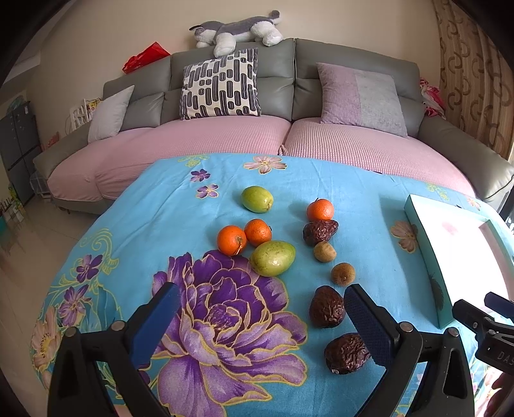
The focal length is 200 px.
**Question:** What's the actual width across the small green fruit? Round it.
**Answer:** 5 cm

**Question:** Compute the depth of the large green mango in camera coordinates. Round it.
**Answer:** 19 cm

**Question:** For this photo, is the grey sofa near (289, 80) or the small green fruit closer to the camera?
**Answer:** The small green fruit

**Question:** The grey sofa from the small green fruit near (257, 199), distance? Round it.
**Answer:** 91 cm

